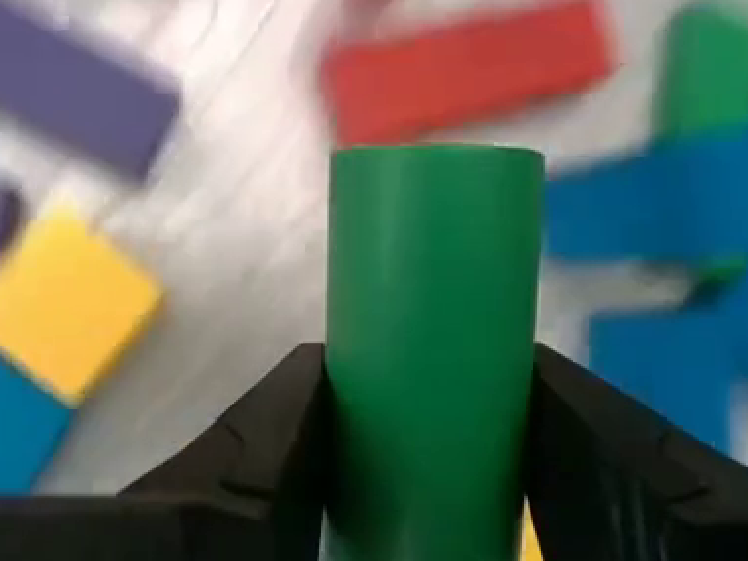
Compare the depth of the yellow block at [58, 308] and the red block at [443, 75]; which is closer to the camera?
The yellow block.
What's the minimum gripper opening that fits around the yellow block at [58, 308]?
3.0 centimetres.
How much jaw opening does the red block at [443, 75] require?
2.8 centimetres.
